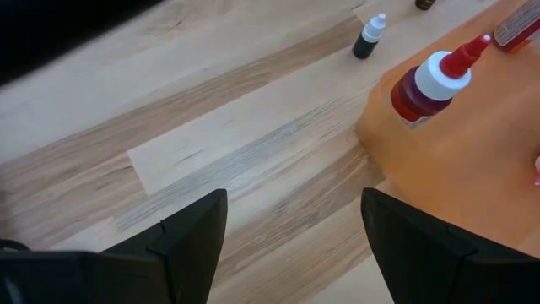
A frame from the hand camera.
wrist frame vert delta from the gripper's centerline to the red-topped bottle seen at [426, 84]: 0.04 meters up
remaining stroke from the jaw tips to the red-topped bottle seen at [426, 84]: 0.09 meters
TCP lateral offset to the red-topped bottle seen at [426, 84]: 0.09 meters right
